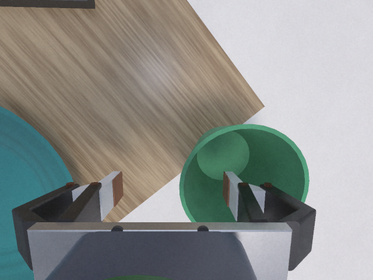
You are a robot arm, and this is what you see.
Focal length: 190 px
What's the distance to pixel <56, 25> from the camera position?
Answer: 0.180 m
what is distance of the cup at <245, 162> to the camera
Answer: 0.206 m
Camera-to-pixel <328, 86> range?
Answer: 0.194 m
